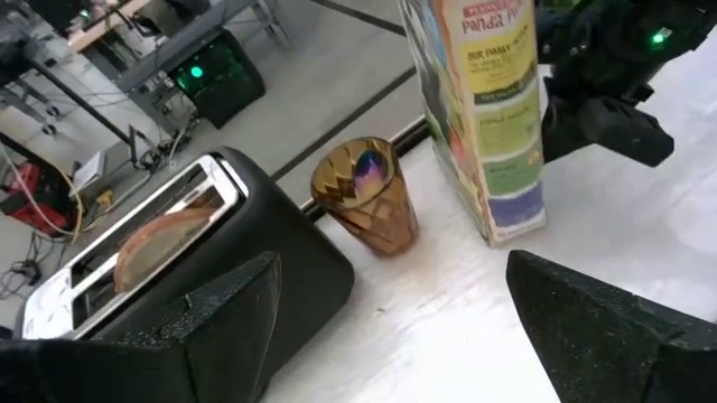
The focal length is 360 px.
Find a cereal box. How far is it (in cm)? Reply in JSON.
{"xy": [510, 190], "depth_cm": 29.1}
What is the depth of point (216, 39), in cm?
223.4
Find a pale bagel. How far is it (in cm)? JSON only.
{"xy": [158, 240], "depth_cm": 26.1}
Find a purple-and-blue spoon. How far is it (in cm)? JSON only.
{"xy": [369, 171], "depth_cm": 33.9}
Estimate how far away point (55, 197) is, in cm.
261.1
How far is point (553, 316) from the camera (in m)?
0.085
